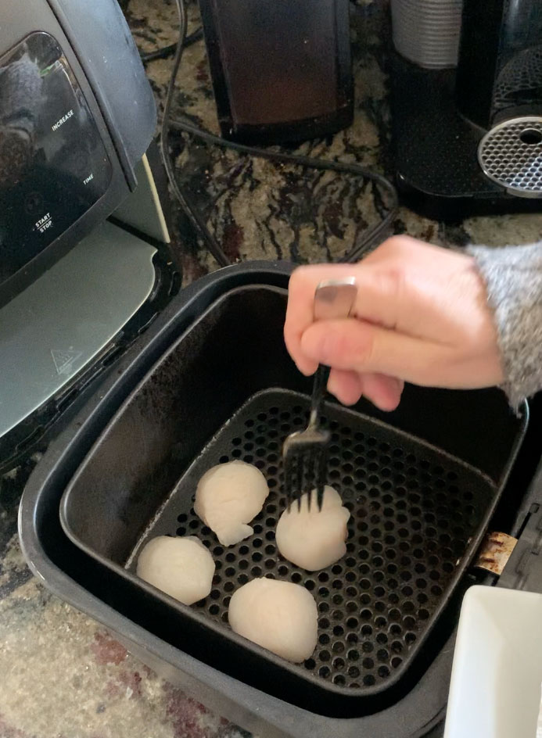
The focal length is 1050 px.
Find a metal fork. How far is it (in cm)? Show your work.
Position in the image: (315, 436)
Opposite edges: (298, 508), (339, 280)
Apparent size = √((339 − 298)² + (508 − 280)²) = 232 px
Actual size ≈ 12.9 cm
Depth = focal length × actual size ÷ apparent size = 1050 × 12.9 ÷ 232 = 58.4 cm
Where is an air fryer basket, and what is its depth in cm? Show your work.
Position in the image: (365, 467)
Opposite edges: (115, 417), (459, 577)
Apparent size = √((459 − 115)² + (577 − 417)²) = 379 px
Actual size ≈ 21.6 cm
Depth = focal length × actual size ÷ apparent size = 1050 × 21.6 ÷ 379 = 59.8 cm
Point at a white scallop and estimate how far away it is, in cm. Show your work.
Position in the image: (276, 617)
Opposite edges: (234, 592), (315, 640)
Apparent size = √((315 − 234)² + (640 − 592)²) = 94 px
Actual size ≈ 5.0 cm
Depth = focal length × actual size ÷ apparent size = 1050 × 5.0 ÷ 94 = 55.9 cm
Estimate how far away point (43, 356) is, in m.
0.59
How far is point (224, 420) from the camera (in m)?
0.65
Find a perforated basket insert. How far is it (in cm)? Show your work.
Position in the image: (380, 539)
Opposite edges: (202, 452), (446, 599)
Apparent size = √((446 − 202)² + (599 − 452)²) = 285 px
Actual size ≈ 16.2 cm
Depth = focal length × actual size ÷ apparent size = 1050 × 16.2 ÷ 285 = 59.7 cm
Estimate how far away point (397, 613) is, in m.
0.56
